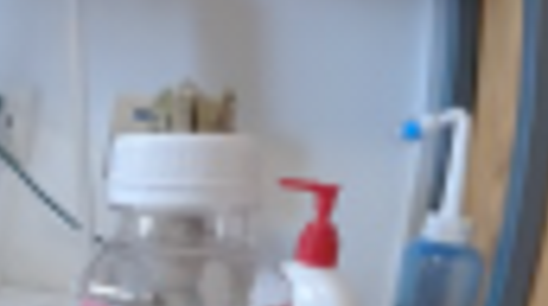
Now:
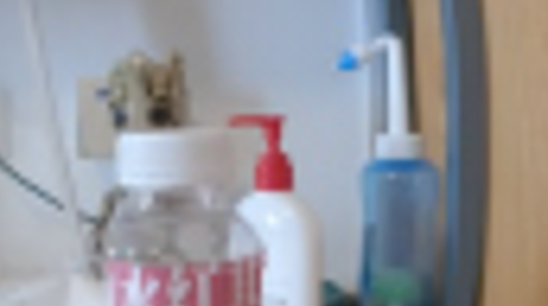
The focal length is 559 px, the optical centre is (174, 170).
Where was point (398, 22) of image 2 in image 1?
[463, 92]
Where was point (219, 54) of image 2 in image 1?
[270, 92]
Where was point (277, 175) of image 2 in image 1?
[321, 249]
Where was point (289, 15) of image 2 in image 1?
[350, 63]
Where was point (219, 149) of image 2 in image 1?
moved
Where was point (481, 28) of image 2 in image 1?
out of view
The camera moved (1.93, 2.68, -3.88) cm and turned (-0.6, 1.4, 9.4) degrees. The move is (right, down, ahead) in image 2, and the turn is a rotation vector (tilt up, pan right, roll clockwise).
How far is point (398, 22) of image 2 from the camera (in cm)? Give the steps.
Same point in image 1: (463, 92)
Lens distortion: too large to triangulate
Depth by eye ≈ 52.4 cm
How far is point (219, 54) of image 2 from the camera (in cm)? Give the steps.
Same point in image 1: (270, 92)
Lens distortion: small
Corrected for the turn = (270, 92) rotated by (0.6, -1.4, -9.4) degrees = (242, 73)
Shift in x = 242 - 219 = 23 px
Pixels from centre = 242 - 174 = 68 px
Depth = (focal length · move right - pixels from centre · move ahead) / shift = (559 · 1.93 - 68 · (-3.88)) / 23 = (1078.87 - (-263.84)) / 23 = 1342.71 / 23 = 58.4 cm
